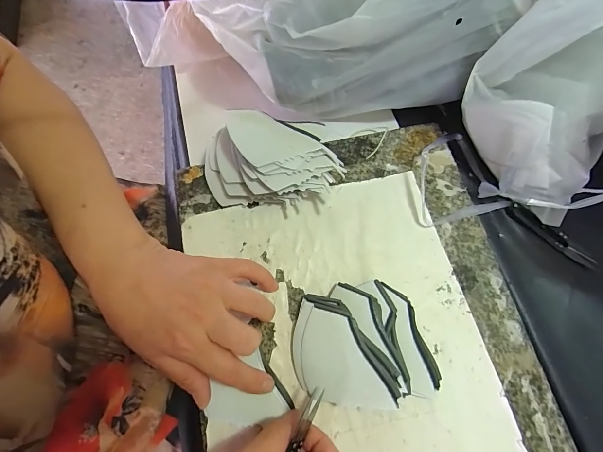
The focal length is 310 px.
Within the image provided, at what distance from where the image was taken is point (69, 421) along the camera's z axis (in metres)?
0.276

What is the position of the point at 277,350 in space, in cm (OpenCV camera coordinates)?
(-2.1, 11.1, 27.8)

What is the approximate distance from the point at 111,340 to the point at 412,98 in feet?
1.330

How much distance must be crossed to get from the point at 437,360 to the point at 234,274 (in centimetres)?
19.5

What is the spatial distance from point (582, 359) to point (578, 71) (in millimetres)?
267

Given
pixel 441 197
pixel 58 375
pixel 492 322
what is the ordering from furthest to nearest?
1. pixel 441 197
2. pixel 492 322
3. pixel 58 375

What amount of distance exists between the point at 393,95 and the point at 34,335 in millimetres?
396

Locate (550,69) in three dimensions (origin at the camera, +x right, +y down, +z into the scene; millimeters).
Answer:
(229, -144, 288)

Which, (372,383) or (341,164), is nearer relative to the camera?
(372,383)

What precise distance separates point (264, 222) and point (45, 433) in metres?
0.240

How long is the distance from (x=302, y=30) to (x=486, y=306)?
0.306 metres

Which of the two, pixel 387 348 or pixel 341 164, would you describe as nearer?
pixel 387 348

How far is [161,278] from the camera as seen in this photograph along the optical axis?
234 millimetres

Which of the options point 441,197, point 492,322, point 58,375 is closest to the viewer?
point 58,375

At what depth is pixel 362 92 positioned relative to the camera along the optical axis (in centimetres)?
34.6

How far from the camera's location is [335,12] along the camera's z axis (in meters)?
0.277

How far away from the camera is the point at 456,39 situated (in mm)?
304

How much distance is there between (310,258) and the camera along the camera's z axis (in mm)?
308

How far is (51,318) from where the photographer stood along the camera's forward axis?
0.758 ft

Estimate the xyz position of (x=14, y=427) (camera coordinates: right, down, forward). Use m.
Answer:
(-0.204, 0.143, 0.222)

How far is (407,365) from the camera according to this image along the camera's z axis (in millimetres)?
265

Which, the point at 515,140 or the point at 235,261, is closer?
the point at 235,261

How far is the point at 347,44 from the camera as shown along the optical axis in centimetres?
29.7
